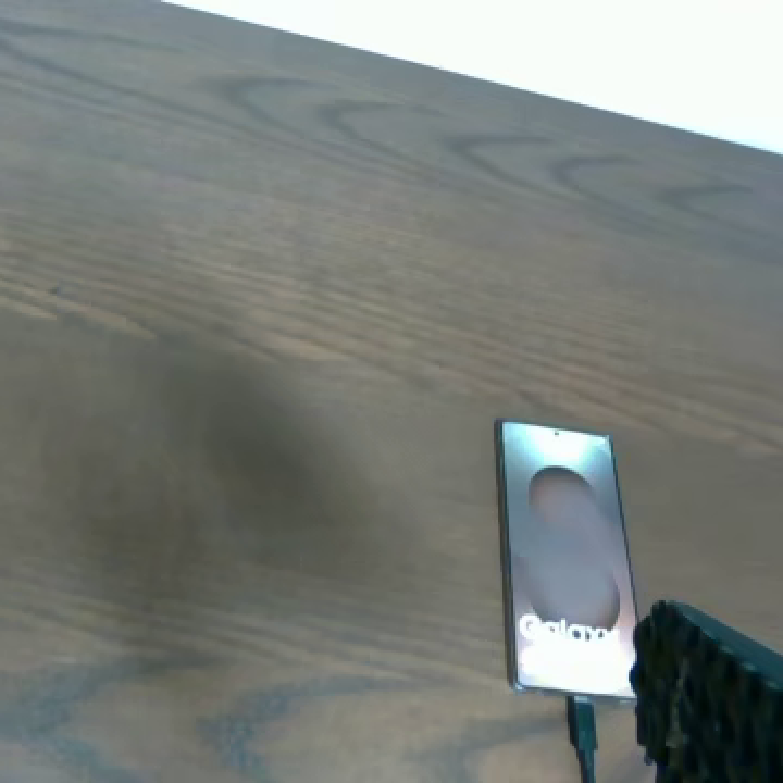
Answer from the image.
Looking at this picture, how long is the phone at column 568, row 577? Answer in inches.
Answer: about 6in
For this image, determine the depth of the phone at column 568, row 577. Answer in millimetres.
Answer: about 403mm
